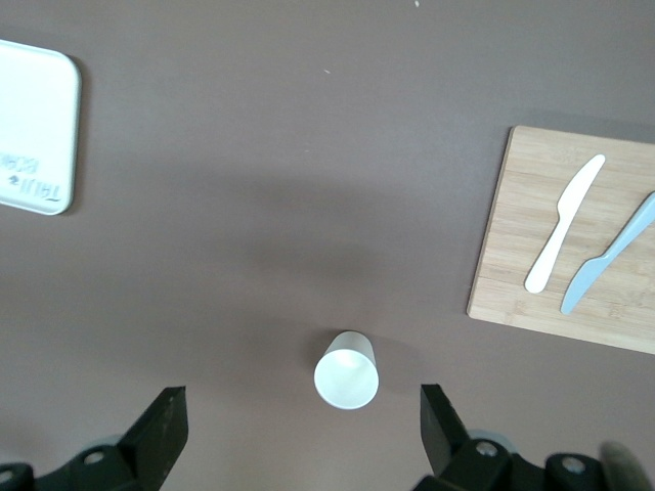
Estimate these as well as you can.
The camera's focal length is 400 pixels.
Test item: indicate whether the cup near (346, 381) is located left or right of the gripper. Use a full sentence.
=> With respect to the fingers, the cup near (346, 381) is located on the right.
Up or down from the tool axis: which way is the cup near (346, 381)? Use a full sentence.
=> To aim directly at the cup near (346, 381), the end effector must shift, in its own frame, down.
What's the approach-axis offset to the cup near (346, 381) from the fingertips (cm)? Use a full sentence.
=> The remaining forward travel before the fingers are even with the cup near (346, 381) is 29.3 cm.
